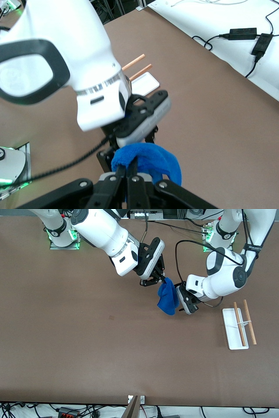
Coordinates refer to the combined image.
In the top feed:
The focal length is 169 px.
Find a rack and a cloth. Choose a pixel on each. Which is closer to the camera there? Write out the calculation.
Rack: at (146, 82), depth ≈ 75.0 cm
Cloth: at (163, 163), depth ≈ 15.5 cm
Comparison: 15.5 < 75.0
Answer: cloth
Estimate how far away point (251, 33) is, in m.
0.724
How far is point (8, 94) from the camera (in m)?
0.178
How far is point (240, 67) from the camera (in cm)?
67.5
